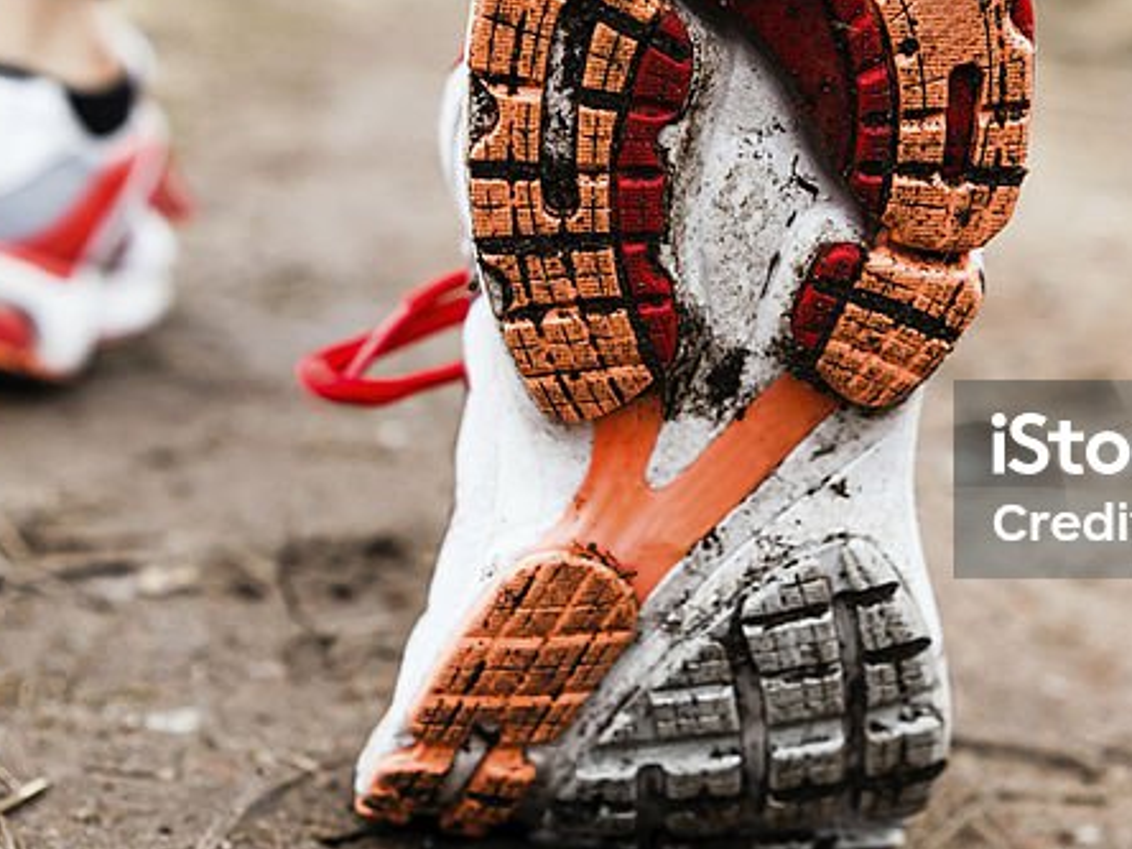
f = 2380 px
Query: From the camera, how far is the red shoelace?
Result: around 43.1 centimetres
Query: For this image, determine the depth of the white sneaker with red stripe near 710,312.
Result: around 37.9 centimetres
